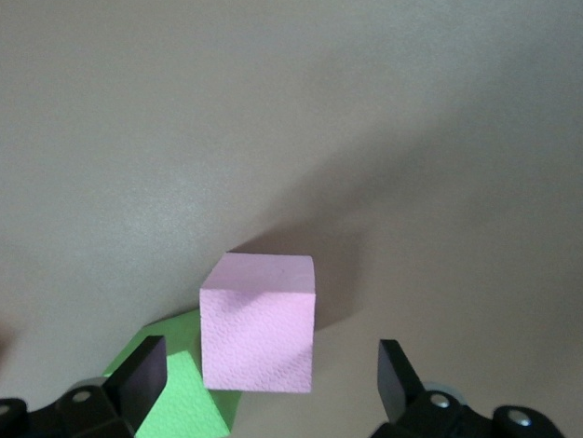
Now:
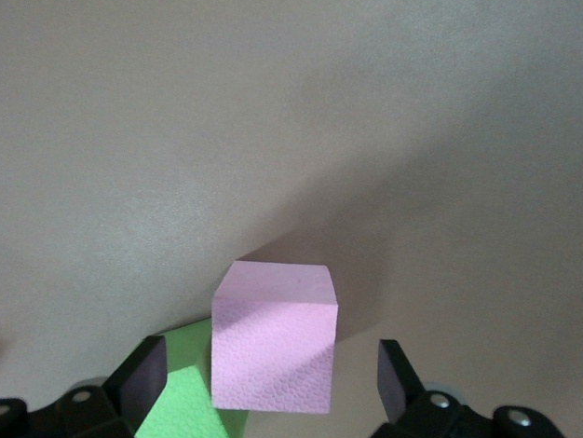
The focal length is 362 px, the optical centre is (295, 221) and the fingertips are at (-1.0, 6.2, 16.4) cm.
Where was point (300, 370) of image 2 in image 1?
[282, 353]
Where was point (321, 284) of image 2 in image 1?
[303, 274]
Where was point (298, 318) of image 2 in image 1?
[279, 306]
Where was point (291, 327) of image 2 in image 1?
[273, 315]
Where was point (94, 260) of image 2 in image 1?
[95, 254]
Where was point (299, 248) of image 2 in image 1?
[286, 239]
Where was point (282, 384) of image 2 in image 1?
[267, 366]
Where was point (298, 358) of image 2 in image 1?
[280, 342]
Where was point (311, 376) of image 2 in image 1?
[293, 358]
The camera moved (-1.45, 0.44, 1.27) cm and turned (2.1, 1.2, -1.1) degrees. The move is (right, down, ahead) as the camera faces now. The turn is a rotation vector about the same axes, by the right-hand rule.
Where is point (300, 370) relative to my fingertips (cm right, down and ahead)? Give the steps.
Same point in image 1: (282, 353)
Lens distortion: small
With the camera's turn undone = (282, 353) rotated by (-2.1, -1.2, 1.1) degrees = (271, 368)
Disparity in x = 271 - 300 = -29 px
Pixels from centre = 271 - 295 = -24 px
Depth = (focal length * move right - pixels from centre * move ahead) / disparity = (362 * (-1.45) - (-24) * 1.27) / (-29) = (-524.9 - (-30.48)) / (-29) = -494.42 / (-29) = 17.0 cm
Right of the camera = (x - centre x) * depth / focal length = (300 - 295) * 17.0 / 362 = 0.2 cm
Down from the camera = (y - centre y) * depth / focal length = (370 - 221) * 17.0 / 362 = 7.0 cm
Offset = (right, down, depth) - fingertips = (0.2, 7.0, 17.0) - (-1.0, 6.2, 16.4) = (1.2, 0.8, 0.6) cm
Between the fingers? maybe
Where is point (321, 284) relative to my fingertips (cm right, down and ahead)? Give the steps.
Same point in image 1: (303, 274)
Lens distortion: small
With the camera's turn undone = (303, 274) rotated by (-2.1, -1.2, 1.1) degrees = (294, 288)
Disparity in x = 294 - 321 = -27 px
Pixels from centre = 294 - 295 = -1 px
Depth = (focal length * move right - pixels from centre * move ahead) / disparity = (362 * (-1.45) - (-1) * 1.27) / (-27) = (-524.9 - (-1.27)) / (-27) = -523.63 / (-27) = 19.4 cm
Right of the camera = (x - centre x) * depth / focal length = (321 - 295) * 19.4 / 362 = 1.4 cm
Down from the camera = (y - centre y) * depth / focal length = (284 - 221) * 19.4 / 362 = 3.4 cm
Offset = (right, down, depth) - fingertips = (1.4, 3.4, 19.4) - (-1.0, 6.2, 16.4) = (2.4, -2.8, 3.0) cm
Between the fingers? no
